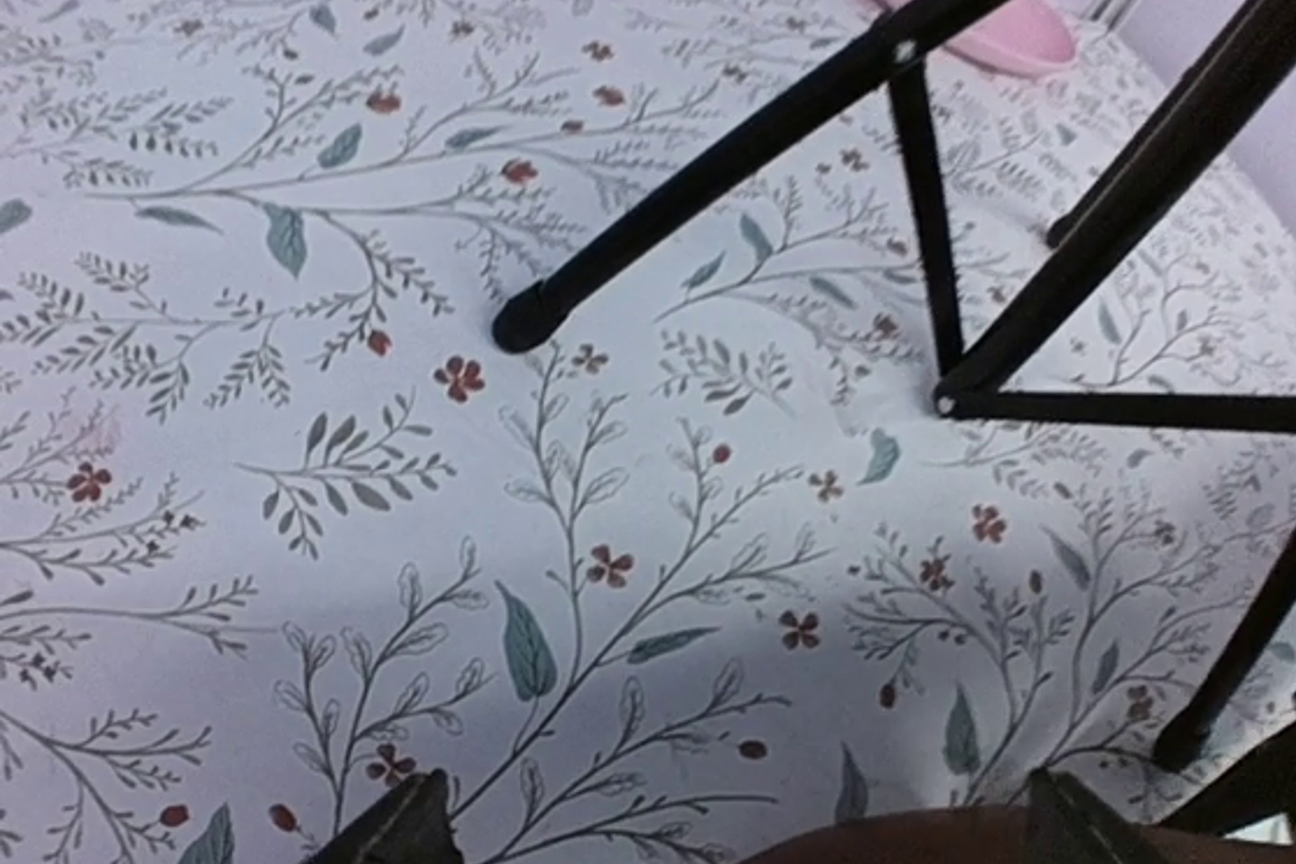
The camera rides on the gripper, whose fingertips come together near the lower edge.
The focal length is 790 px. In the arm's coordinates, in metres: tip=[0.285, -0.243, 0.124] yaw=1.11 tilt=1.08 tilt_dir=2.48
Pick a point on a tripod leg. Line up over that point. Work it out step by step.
Tripod leg: pixel (1143, 175)
Where the gripper would land: (587, 855)
Error right in the picture: about 0.119 m
Error up in the picture: about 0.164 m
Picture right, in the arm's axes = (cos(yaw), sin(yaw)) = (cos(1.11), sin(1.11)) = (0.445, 0.896)
Picture up, in the arm's axes = (-sin(yaw), cos(yaw)) = (-0.896, 0.445)
Move = error right * picture right + error up * picture up = 0.119 * (0.445, 0.896) + 0.164 * (-0.896, 0.445) = (-0.094, 0.180) m
Goal = tip + move = (0.285, -0.243) + (-0.094, 0.180) = (0.191, -0.063) m
Length of the move = sqrt((-0.094)^2 + 0.180^2) = 0.203 m
Lined up before the move (within 0.02 m)? 0.203 >= 0.02, so no
